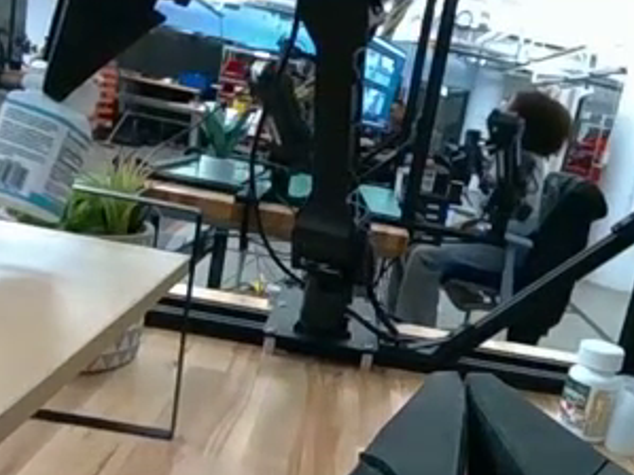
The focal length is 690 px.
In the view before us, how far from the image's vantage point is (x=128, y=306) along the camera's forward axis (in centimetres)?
38.1

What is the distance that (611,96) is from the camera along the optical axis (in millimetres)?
4582

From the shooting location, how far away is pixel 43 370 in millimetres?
286

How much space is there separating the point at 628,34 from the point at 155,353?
467.2 cm

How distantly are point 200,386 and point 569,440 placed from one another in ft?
1.972

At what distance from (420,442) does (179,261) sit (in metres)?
0.430

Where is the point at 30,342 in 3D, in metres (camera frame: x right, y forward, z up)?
(-0.121, 0.310, -0.046)

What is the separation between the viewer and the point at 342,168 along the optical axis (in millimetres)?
705

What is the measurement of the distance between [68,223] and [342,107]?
26.8 centimetres

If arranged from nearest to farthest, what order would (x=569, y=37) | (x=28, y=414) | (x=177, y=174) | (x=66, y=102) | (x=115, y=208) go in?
(x=28, y=414)
(x=66, y=102)
(x=115, y=208)
(x=177, y=174)
(x=569, y=37)

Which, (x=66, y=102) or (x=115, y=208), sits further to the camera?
(x=115, y=208)

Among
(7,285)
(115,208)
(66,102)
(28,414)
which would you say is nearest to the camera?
(28,414)

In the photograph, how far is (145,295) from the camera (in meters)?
0.406

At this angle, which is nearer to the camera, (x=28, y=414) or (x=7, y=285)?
(x=28, y=414)

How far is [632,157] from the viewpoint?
14.707 ft

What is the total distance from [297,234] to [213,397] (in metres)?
0.211

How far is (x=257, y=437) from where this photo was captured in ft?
1.857

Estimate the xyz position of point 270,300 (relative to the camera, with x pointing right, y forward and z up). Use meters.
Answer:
(-0.056, 0.881, -0.080)

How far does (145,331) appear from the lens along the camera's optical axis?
762mm

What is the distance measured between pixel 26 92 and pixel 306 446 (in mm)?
329

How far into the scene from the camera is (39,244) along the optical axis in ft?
1.532

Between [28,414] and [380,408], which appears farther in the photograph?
[380,408]

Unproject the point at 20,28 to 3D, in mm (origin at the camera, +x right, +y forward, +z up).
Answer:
(-2203, 5630, 1562)
